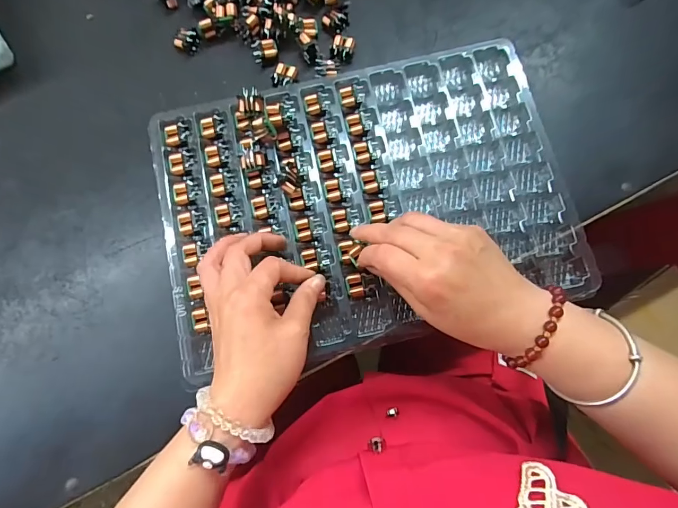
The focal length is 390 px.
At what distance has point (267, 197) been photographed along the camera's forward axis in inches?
13.22

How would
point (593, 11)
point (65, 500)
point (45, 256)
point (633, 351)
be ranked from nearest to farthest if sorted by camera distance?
1. point (633, 351)
2. point (65, 500)
3. point (45, 256)
4. point (593, 11)

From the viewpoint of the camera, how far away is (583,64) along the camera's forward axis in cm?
37.4

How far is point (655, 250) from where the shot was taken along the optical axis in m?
0.789

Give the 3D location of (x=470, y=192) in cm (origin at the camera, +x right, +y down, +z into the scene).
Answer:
(11.6, -5.4, 34.5)

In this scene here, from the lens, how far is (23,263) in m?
0.343

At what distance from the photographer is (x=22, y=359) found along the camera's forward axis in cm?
32.9

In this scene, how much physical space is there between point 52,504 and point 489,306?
0.359 metres

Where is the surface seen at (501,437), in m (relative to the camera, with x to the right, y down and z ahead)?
(0.123, 0.140, 0.300)

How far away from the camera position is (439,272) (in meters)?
0.238

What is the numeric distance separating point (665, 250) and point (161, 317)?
90.6cm

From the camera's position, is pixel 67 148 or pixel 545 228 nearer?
pixel 545 228

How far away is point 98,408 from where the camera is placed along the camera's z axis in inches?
12.40

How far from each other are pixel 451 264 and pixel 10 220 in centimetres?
38.1

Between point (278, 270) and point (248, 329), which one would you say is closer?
point (248, 329)

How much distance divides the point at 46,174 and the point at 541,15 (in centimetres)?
49.6

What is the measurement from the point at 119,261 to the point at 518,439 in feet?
1.166

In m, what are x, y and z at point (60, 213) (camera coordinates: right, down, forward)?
(-0.252, -0.036, 0.356)

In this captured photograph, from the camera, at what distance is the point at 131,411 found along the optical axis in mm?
309

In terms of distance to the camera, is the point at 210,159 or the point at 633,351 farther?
the point at 210,159

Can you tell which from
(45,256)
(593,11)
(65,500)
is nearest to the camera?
(65,500)

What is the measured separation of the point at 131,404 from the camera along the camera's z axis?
31.0 cm

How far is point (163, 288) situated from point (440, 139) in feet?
0.895
